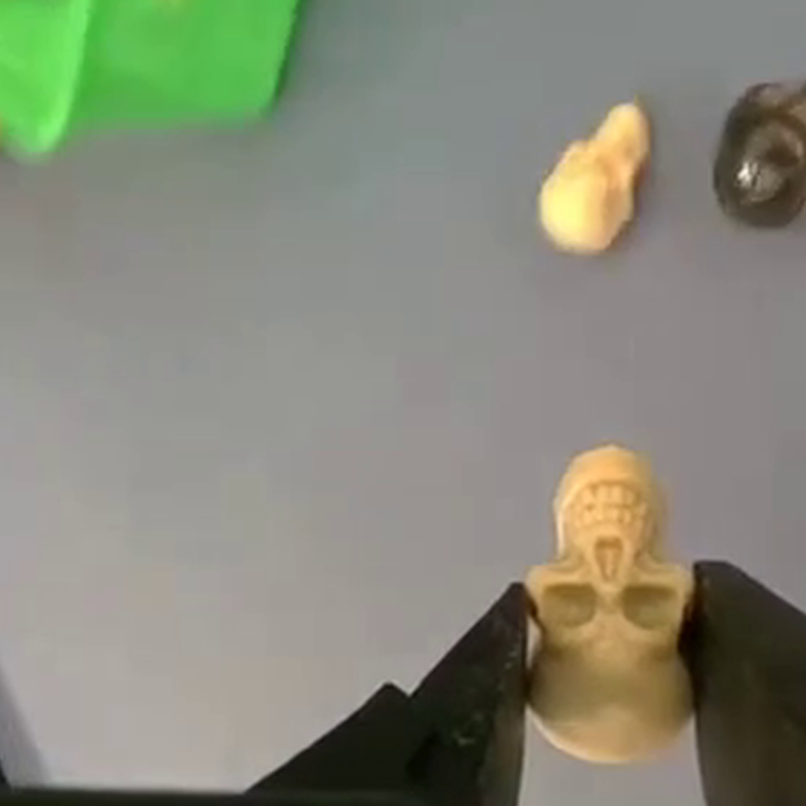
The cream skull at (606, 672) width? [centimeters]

~1.5 centimeters.

